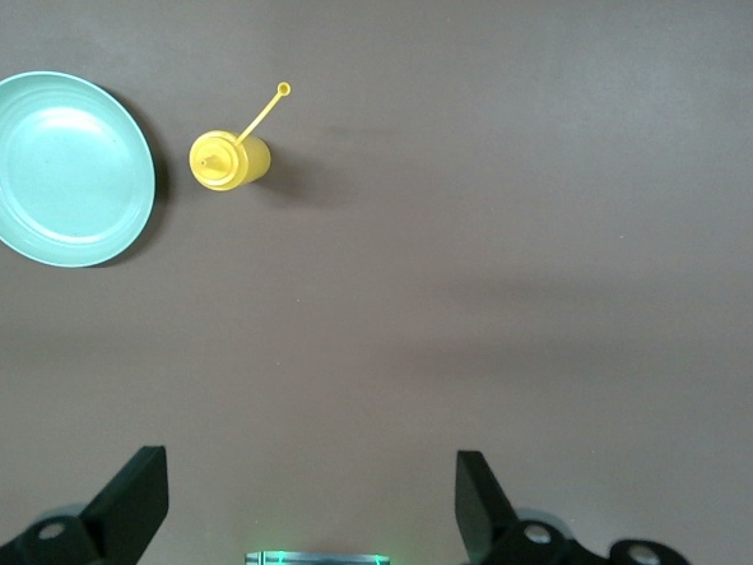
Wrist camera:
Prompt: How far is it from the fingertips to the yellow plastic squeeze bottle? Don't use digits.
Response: twenty-nine centimetres

